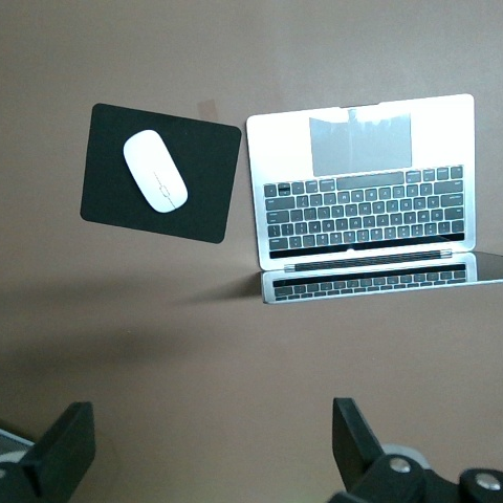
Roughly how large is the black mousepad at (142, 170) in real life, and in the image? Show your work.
True size ≈ 20.4 cm
Opposite edges: (86, 161), (231, 185)
Apparent size = √((231 - 86)² + (185 - 161)²) = 147 px
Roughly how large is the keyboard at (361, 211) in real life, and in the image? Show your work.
True size ≈ 26.9 cm
Opposite edges: (267, 221), (463, 202)
Apparent size = √((463 - 267)² + (221 - 202)²) = 197 px
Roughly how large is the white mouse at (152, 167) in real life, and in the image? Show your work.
True size ≈ 11.0 cm
Opposite edges: (136, 134), (173, 209)
Apparent size = √((173 - 136)² + (209 - 134)²) = 84 px
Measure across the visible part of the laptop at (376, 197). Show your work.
True size ≈ 29.9 cm
Opposite edges: (255, 210), (474, 188)
Apparent size = √((474 - 255)² + (210 - 188)²) = 220 px
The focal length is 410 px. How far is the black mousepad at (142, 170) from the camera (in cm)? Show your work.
Distance from the camera = focal length · true size / apparent size = 410 · 20.4 / 147 = 56.9 cm
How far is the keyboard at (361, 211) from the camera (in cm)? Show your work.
Distance from the camera = focal length · true size / apparent size = 410 · 26.9 / 197 = 56.0 cm
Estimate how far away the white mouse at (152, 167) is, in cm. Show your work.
Distance from the camera = focal length · true size / apparent size = 410 · 11.0 / 84 = 53.7 cm
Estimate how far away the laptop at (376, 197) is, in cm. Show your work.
Distance from the camera = focal length · true size / apparent size = 410 · 29.9 / 220 = 55.7 cm
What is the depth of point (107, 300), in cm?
58.9
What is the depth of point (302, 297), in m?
0.43
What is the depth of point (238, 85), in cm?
53.9
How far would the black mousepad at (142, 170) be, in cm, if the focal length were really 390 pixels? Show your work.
Distance from the camera = focal length · true size / apparent size = 390 · 20.4 / 147 = 54.1 cm
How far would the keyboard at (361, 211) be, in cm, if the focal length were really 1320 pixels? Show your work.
Distance from the camera = focal length · true size / apparent size = 1320 · 26.9 / 197 = 180.2 cm
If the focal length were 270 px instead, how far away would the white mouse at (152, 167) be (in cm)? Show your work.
Distance from the camera = focal length · true size / apparent size = 270 · 11.0 / 84 = 35.4 cm
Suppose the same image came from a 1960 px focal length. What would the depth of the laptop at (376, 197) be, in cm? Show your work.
Distance from the camera = focal length · true size / apparent size = 1960 · 29.9 / 220 = 266.4 cm
